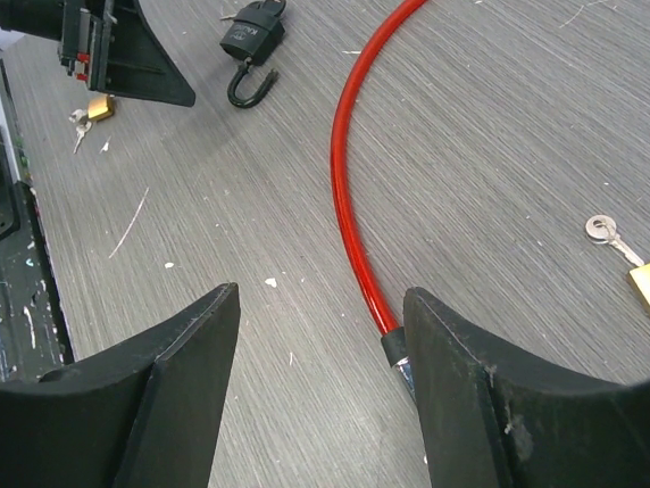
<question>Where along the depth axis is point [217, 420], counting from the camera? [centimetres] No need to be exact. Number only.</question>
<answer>12</answer>
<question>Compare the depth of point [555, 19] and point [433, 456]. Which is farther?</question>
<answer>point [555, 19]</answer>
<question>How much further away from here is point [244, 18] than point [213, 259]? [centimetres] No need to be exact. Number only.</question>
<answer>7</answer>
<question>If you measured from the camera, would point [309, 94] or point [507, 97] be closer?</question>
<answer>point [507, 97]</answer>
